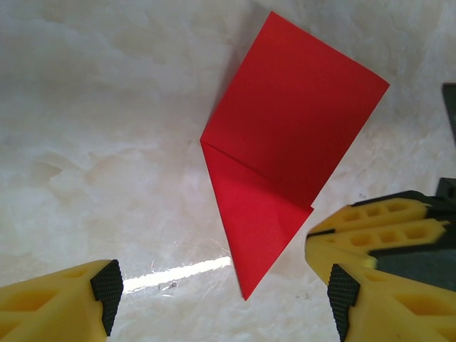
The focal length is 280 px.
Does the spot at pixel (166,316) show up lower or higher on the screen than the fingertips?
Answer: lower
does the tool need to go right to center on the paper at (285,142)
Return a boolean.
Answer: true
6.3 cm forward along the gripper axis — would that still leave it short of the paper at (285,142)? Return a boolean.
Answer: true
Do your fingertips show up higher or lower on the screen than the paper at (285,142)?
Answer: lower
